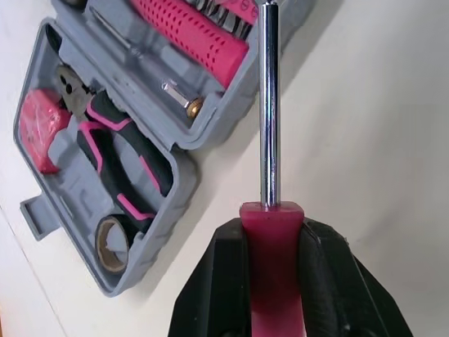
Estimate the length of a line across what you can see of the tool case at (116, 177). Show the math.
Actual size: about 18.4 cm
Edge pixels: (92, 274), (155, 30)
Size in the image = sqrt((155 - 92)^2 + (274 - 30)^2) = 252 px
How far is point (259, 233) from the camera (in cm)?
8.6
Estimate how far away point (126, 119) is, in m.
0.217
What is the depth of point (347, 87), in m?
0.151
